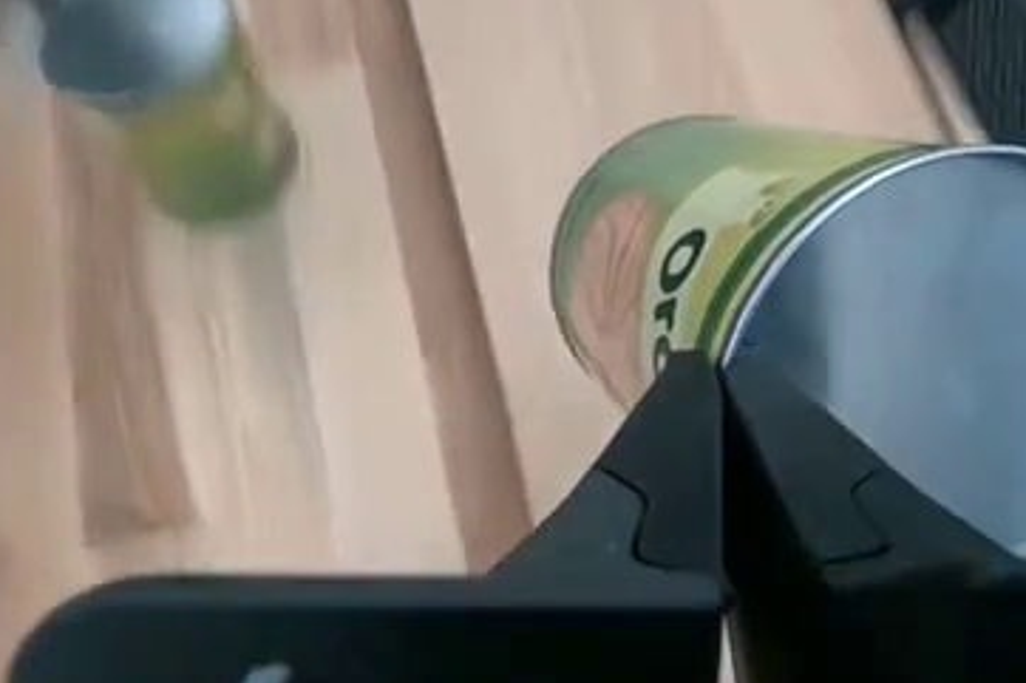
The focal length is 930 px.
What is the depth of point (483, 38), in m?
0.362
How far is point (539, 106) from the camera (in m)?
0.354
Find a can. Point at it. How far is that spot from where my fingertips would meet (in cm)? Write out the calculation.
Where the fingertips would meet: pixel (699, 395), depth ≈ 10.9 cm
Can: pixel (143, 46), depth ≈ 28.9 cm
Forward = object depth - fingertip depth = 28.9 - 10.9 = 18.0 cm
Right of the fingertips ≈ -15.8 cm
Down from the fingertips ≈ -7.9 cm
Distance = √(forward² + right² + down²) = √(18.0² + (-15.8)² + (-7.9)²) = 25.2 cm
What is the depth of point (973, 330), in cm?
13.6
